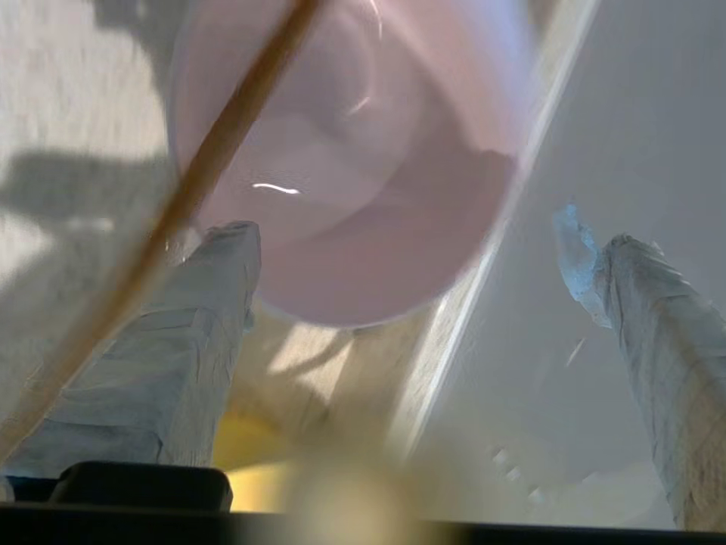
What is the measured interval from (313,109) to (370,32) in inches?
1.40

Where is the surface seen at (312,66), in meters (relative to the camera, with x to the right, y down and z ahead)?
(-0.018, -0.076, 0.179)

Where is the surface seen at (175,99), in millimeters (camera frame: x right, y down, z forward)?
(-60, -56, 159)

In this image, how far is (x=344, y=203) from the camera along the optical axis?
0.205m

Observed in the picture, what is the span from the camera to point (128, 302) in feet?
0.570

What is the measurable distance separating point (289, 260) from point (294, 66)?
2.90 inches

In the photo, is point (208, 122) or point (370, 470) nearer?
point (208, 122)

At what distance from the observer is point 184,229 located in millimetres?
175

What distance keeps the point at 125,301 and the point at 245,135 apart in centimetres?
7.2

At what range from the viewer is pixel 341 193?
0.664 ft

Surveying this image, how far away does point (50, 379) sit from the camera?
16.8 cm

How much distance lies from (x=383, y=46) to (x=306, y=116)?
0.040 meters

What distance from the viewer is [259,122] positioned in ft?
0.584

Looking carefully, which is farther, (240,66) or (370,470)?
(370,470)

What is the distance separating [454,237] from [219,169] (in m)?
0.098

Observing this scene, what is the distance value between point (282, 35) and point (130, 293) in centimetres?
10.4

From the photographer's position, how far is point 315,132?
0.190m

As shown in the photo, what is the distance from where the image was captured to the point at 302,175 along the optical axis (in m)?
0.193

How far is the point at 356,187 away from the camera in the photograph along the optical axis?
8.05 inches

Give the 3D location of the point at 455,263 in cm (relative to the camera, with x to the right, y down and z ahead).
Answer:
(4.0, -0.4, 20.6)
